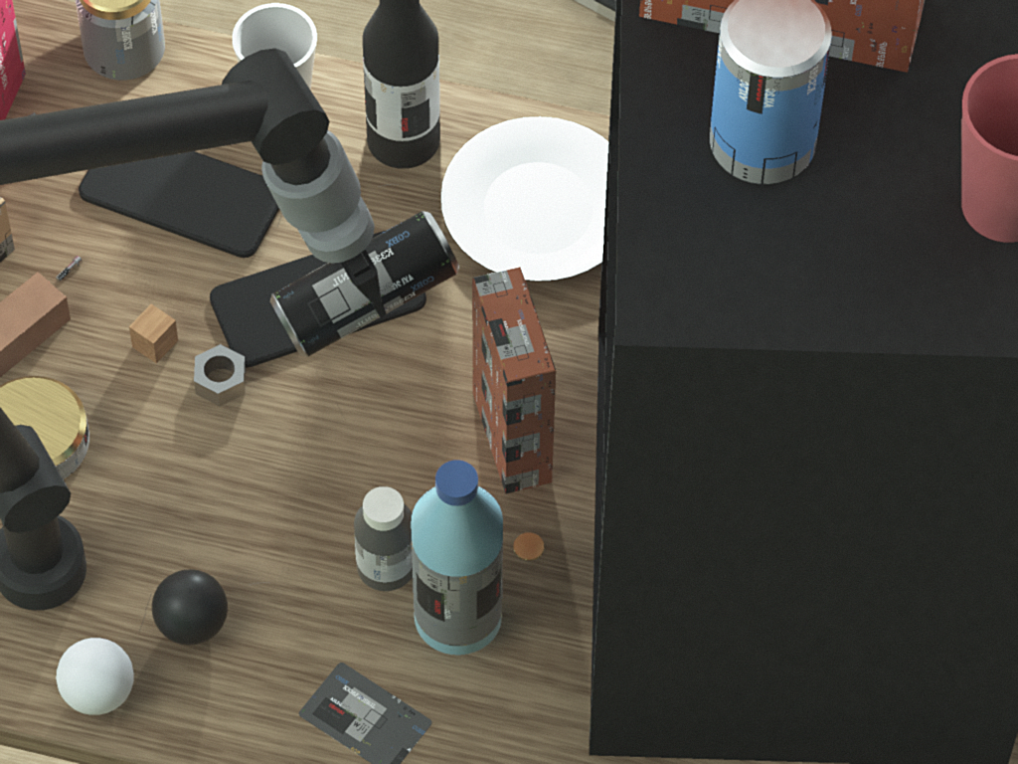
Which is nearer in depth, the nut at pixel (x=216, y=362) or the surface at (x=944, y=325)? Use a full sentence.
Comparing the nut at pixel (x=216, y=362) with the surface at (x=944, y=325), the nearer to the camera is the surface at (x=944, y=325).
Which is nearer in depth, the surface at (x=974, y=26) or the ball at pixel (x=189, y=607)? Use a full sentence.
Comparing the surface at (x=974, y=26) with the ball at pixel (x=189, y=607), the nearer to the camera is the surface at (x=974, y=26).
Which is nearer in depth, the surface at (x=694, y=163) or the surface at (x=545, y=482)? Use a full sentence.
Comparing the surface at (x=694, y=163) with the surface at (x=545, y=482), the nearer to the camera is the surface at (x=694, y=163).
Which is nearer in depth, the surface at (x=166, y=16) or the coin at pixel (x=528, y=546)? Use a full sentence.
Comparing the surface at (x=166, y=16) with the coin at pixel (x=528, y=546), the nearer to the camera is the coin at pixel (x=528, y=546).
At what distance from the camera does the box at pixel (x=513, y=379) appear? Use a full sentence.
Seen from the camera, the box at pixel (x=513, y=379) lies at a depth of 2.66 meters.
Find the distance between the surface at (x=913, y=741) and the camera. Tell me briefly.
The depth of the surface at (x=913, y=741) is 2.65 meters.
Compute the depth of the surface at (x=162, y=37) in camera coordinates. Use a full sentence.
By my estimate, the surface at (x=162, y=37) is 2.99 meters from the camera.
